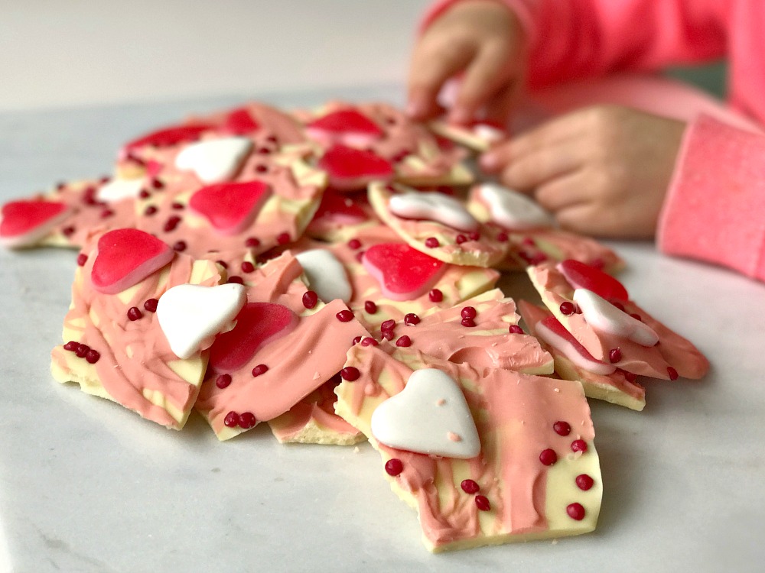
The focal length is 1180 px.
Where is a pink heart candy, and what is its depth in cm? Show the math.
Position in the image: (250, 335)
Edge pixels: (209, 365), (287, 307)
Span in pixels = sqrt((287 - 209)**2 + (365 - 307)**2) = 97 px
Real span ~ 2.1 cm
Depth = focal length * real span / span in pixels = 1180 * 2.1 / 97 = 25.5 cm
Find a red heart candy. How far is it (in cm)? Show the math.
Position in the image: (168, 136)
Edge pixels: (122, 147), (213, 126)
Span in pixels = sqrt((213 - 122)**2 + (147 - 126)**2) = 93 px
Real span ~ 2.6 cm
Depth = focal length * real span / span in pixels = 1180 * 2.6 / 93 = 33.0 cm
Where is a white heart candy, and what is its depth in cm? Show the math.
Position in the image: (428, 418)
Edge pixels: (377, 406), (477, 431)
Span in pixels = sqrt((477 - 377)**2 + (431 - 406)**2) = 103 px
Real span ~ 2.1 cm
Depth = focal length * real span / span in pixels = 1180 * 2.1 / 103 = 24.1 cm
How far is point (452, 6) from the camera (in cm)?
37.2
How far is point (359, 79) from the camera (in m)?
0.418
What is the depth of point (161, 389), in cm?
24.7
